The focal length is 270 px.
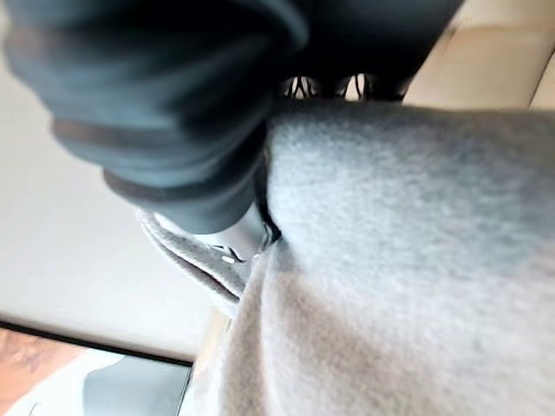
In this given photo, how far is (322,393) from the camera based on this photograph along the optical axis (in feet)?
0.27

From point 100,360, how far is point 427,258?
1.04 meters

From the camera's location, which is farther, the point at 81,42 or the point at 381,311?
the point at 381,311

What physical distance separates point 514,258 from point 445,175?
2.3cm

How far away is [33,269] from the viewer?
2.423ft

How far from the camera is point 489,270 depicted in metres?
0.07

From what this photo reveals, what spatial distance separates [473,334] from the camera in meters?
0.07

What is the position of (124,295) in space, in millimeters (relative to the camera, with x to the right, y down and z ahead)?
(-417, 221, 811)

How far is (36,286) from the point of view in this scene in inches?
29.93

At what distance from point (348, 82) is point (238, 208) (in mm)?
49

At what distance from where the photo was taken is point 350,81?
0.283ft

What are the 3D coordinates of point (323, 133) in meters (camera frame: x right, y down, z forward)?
(0.016, -0.024, 0.076)

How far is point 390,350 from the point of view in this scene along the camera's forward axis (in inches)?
3.18

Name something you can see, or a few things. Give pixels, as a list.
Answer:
- grey cushion (408, 260)

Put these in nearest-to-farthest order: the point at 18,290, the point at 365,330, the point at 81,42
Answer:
the point at 81,42 → the point at 365,330 → the point at 18,290

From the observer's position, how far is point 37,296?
0.77 meters

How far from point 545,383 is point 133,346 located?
101.9 cm

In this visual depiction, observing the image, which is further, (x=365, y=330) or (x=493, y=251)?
(x=365, y=330)
